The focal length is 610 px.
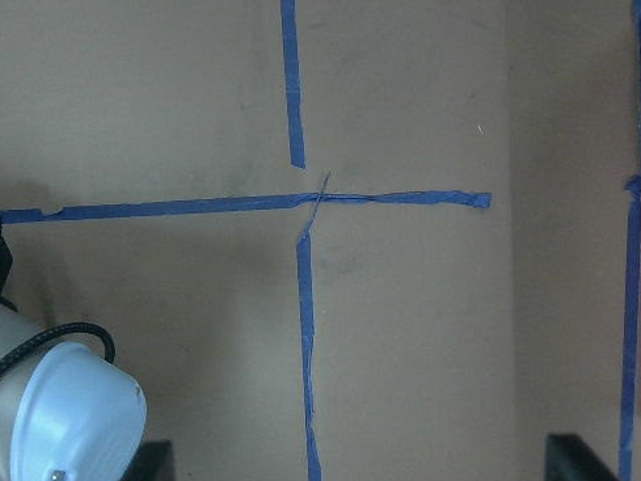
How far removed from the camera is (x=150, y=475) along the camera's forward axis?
0.420 feet

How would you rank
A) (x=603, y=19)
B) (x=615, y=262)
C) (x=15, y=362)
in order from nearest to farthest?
(x=15, y=362) < (x=603, y=19) < (x=615, y=262)

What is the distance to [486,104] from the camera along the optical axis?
42.2 cm

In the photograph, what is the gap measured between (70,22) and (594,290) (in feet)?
1.366

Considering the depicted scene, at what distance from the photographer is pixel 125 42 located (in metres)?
0.417

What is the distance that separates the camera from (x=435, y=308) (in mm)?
448

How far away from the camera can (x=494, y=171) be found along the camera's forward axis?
0.430 metres

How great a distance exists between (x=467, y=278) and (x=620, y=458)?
18.5cm

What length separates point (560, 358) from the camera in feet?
1.488

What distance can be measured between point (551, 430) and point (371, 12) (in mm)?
333

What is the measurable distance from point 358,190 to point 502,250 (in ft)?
0.369

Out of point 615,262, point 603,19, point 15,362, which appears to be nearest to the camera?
point 15,362

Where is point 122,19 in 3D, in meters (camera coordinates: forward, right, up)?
(0.414, -0.136, 0.153)

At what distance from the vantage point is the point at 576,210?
43.4 cm

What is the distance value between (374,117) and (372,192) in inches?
2.06

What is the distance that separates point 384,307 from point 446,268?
0.053 meters

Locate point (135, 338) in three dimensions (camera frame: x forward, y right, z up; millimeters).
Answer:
(456, -139, -74)

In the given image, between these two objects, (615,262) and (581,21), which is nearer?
(581,21)

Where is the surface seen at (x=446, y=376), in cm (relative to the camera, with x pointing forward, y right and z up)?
(45.7, 9.4, -10.2)

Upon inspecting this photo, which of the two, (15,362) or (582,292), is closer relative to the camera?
(15,362)

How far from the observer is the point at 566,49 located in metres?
0.415

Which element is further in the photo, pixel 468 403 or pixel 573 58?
pixel 468 403

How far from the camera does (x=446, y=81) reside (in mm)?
419
